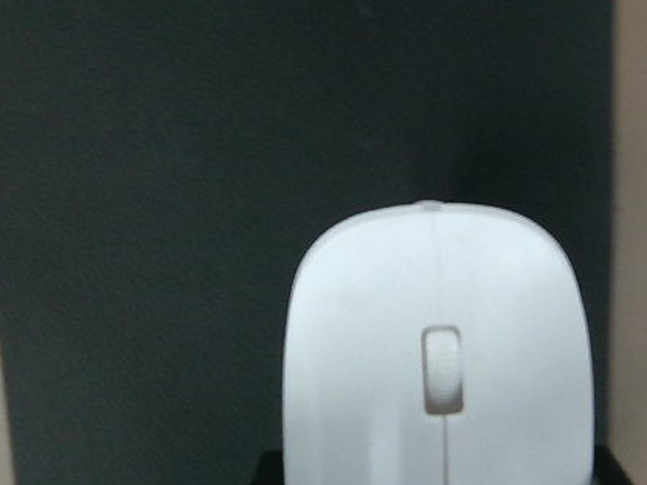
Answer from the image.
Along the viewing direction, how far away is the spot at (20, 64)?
18.9 cm
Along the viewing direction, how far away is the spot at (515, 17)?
17.9 cm
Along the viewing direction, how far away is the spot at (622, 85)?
18.0 cm
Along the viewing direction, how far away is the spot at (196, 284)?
19.4 cm
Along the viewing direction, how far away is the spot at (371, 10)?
18.0 cm
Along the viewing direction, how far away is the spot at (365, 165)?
18.6 cm
